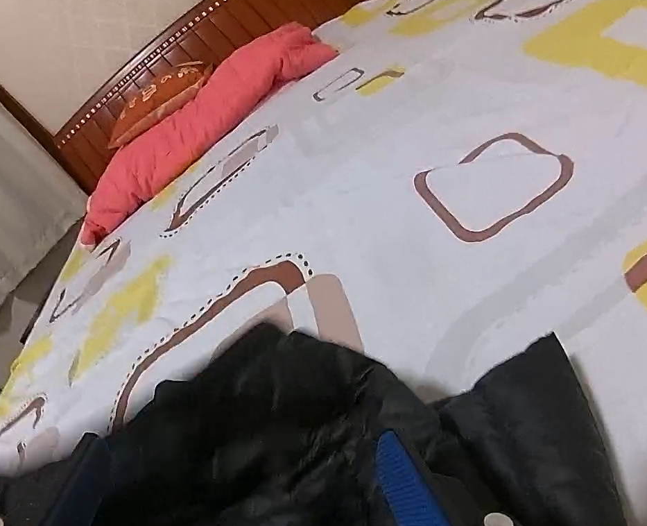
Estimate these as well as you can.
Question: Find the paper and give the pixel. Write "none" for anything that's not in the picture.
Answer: none

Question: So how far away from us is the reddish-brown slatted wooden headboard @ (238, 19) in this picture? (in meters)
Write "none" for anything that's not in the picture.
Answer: 1.29 m

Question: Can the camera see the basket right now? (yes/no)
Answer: no

